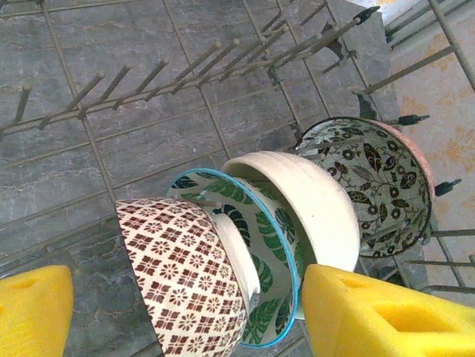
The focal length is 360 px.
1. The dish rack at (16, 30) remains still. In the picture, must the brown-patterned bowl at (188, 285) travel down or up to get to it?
Up.
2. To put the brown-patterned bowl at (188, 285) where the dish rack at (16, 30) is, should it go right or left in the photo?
Left.
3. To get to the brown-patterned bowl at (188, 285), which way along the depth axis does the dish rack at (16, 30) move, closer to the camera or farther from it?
Closer.
